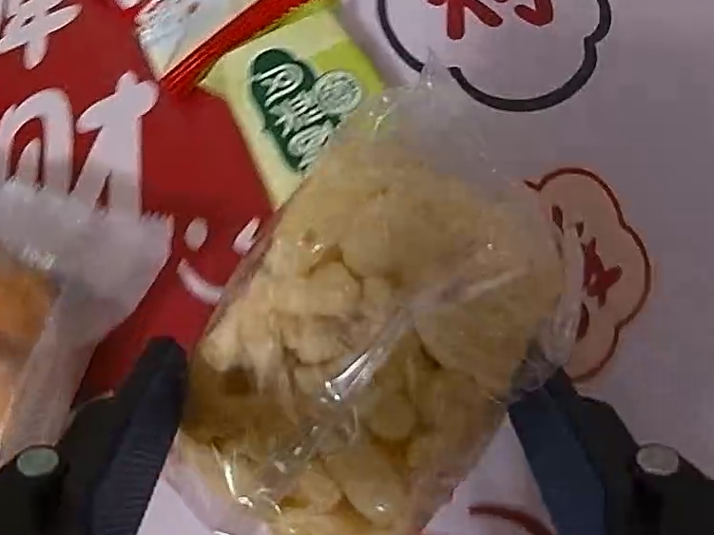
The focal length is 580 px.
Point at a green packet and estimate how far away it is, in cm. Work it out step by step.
Position in the image: (293, 84)
Endpoints: (243, 133), (368, 59)
Apparent size = √((368 − 243)² + (133 − 59)²) = 145 px
Actual size ≈ 3.9 cm
Depth = focal length × actual size / apparent size = 580 × 3.9 / 145 = 15.6 cm
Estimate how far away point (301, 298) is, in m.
0.102
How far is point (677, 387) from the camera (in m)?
0.127
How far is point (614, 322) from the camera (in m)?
0.136
